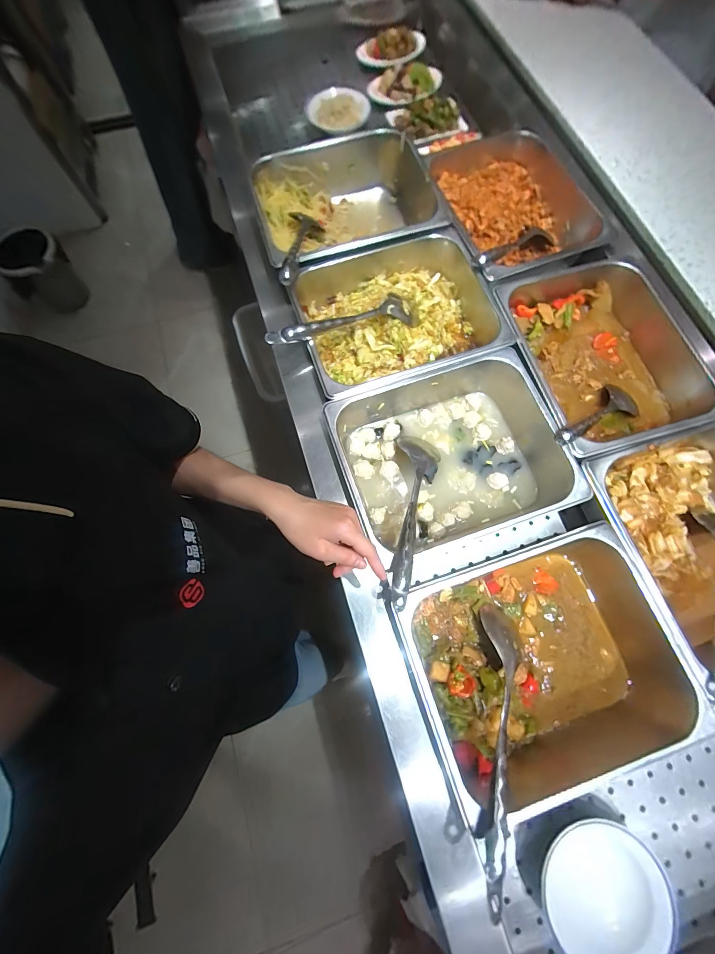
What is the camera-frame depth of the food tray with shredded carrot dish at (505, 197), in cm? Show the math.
Edges: (483, 137), (550, 263)
Actual size across the line of sight ≈ 28.2 cm
Size in the image = √((550 − 483)² + (263 − 137)²) = 143 px
Focal length ≈ 340 px
Depth = focal length × actual size ÷ size in the image = 340 × 28.2 ÷ 143 = 67.0 cm
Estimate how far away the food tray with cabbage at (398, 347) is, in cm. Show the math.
Edges: (309, 346), (486, 289)
Actual size across the line of sight ≈ 33.0 cm
Size in the image = √((486 − 309)² + (346 − 289)²) = 186 px
Depth = focal length × actual size ÷ size in the image = 340 × 33.0 ÷ 186 = 60.3 cm
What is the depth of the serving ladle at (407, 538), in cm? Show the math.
Edges: (409, 436), (402, 609)
Actual size across the line of sight ≈ 25.0 cm
Size in the image = √((409 − 402)² + (609 − 436)²) = 173 px
Depth = focal length × actual size ÷ size in the image = 340 × 25.0 ÷ 173 = 49.1 cm
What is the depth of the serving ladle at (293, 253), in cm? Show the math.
Edges: (301, 213), (286, 286)
Actual size across the line of sight ≈ 13.2 cm
Size in the image = √((301 − 286)² + (286 − 213)²) = 75 px
Depth = focal length × actual size ÷ size in the image = 340 × 13.2 ÷ 75 = 59.8 cm
